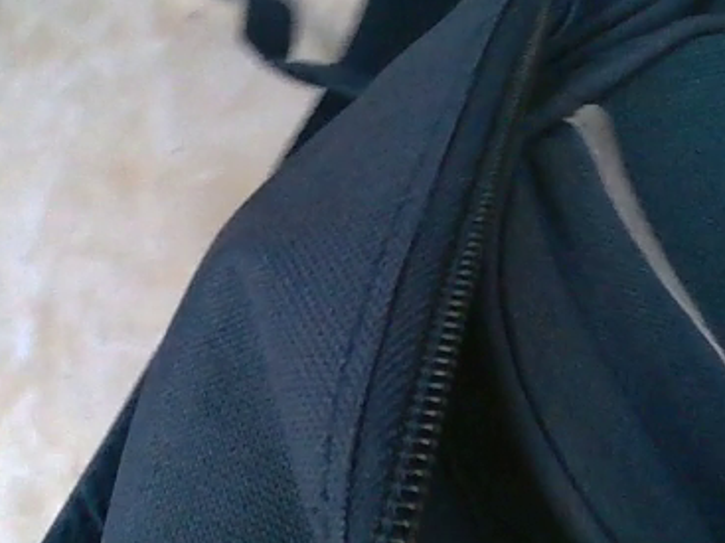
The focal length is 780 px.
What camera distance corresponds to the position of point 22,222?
10.84 inches

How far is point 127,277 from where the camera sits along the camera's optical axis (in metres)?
0.28

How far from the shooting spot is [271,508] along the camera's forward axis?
0.10 meters

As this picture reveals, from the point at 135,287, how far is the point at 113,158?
5.0cm

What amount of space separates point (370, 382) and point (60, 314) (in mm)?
215

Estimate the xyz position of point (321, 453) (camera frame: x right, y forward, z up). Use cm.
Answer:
(-0.4, 7.9, -1.9)

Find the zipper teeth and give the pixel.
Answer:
(423, 415)

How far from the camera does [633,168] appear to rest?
0.881 feet

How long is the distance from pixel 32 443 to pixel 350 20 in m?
0.20

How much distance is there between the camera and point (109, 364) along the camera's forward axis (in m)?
0.27

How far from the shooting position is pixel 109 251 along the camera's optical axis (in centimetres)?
27.7

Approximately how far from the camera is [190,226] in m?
0.28

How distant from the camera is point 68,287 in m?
0.27

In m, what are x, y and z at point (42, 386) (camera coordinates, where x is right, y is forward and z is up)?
(-0.108, 0.259, -0.039)

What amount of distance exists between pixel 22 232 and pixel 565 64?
20.2cm
